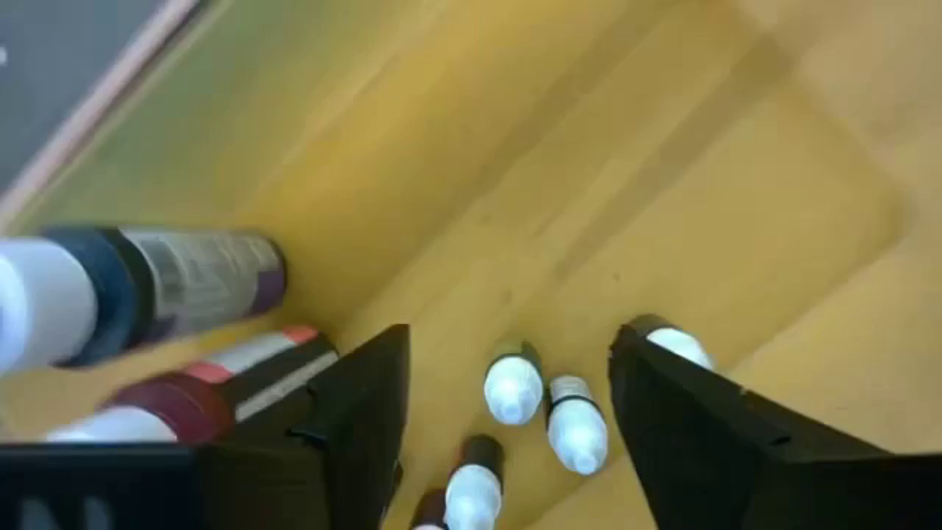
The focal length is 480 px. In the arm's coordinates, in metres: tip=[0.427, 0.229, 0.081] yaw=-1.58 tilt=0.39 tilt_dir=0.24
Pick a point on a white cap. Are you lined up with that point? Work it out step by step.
White cap: at (41, 305)
Spot straight below the gripper: (521, 325)
Offset right in the picture ~ -0.096 m
Offset up in the picture ~ 0.012 m
Picture right, in the arm's axes = (cos(yaw), sin(yaw)) = (cos(-1.58), sin(-1.58)) = (-0.009, -1.000)
Picture up, in the arm's axes = (-sin(yaw), cos(yaw)) = (1.000, -0.009)
Move = offset right * picture right + offset up * picture up = -0.096 * (-0.009, -1.000) + 0.012 * (1.000, -0.009) = (0.013, 0.096) m
Goal = tip + move = (0.427, 0.229) + (0.013, 0.096) = (0.440, 0.325) m
Length of the move = sqrt(0.013**2 + 0.096**2) = 0.097 m
Lined up (within 0.02 m)? 0.097 >= 0.02, so no
